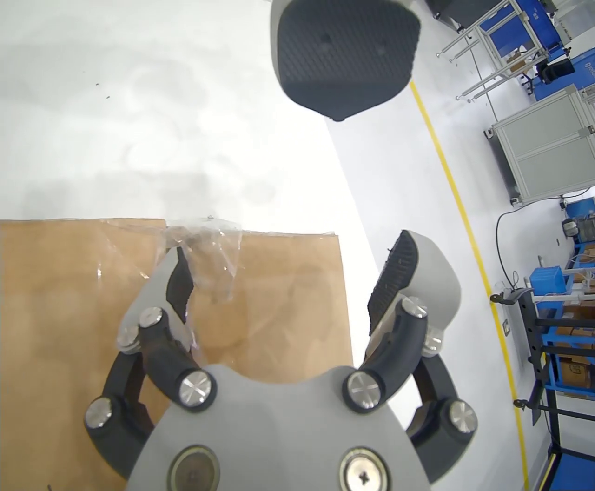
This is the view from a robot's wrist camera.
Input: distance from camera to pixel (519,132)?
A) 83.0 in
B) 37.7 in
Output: A)
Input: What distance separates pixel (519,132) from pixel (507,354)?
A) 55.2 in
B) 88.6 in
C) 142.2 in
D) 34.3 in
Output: B)
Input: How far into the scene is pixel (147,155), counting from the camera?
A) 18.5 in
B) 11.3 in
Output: B)
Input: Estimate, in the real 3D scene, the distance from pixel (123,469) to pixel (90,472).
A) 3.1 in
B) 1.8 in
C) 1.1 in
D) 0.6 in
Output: A)
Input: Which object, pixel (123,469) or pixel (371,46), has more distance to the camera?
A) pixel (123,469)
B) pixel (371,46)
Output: B)
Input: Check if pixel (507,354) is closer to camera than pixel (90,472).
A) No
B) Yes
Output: A)
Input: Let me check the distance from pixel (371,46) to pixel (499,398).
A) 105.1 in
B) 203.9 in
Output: A)
